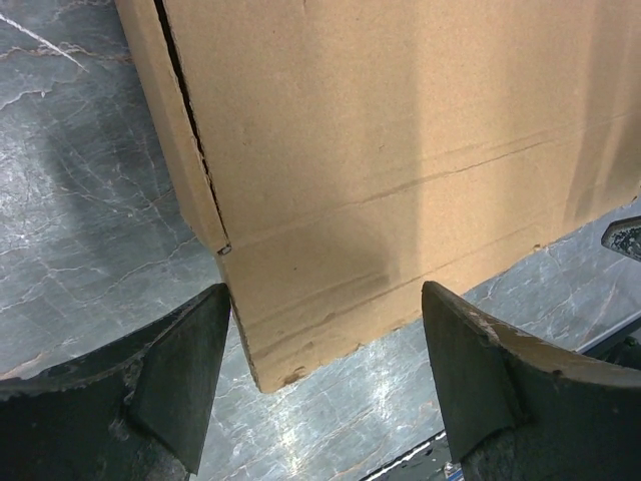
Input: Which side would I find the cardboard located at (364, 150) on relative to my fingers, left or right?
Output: right
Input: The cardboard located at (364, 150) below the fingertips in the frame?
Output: no
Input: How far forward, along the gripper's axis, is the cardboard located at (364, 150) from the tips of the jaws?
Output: 18 millimeters
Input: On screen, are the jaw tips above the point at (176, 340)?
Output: yes
